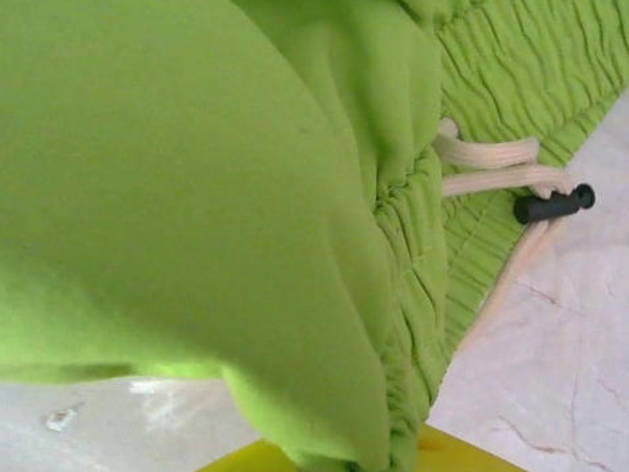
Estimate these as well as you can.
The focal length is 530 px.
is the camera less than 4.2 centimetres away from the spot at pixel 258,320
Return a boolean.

False

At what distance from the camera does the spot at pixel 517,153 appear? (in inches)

5.6 inches

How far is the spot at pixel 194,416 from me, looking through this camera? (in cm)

15.9 centimetres

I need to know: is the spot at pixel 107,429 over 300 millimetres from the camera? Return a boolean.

False

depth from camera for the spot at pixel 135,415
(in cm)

15.7 centimetres

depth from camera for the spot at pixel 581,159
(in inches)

6.9 inches

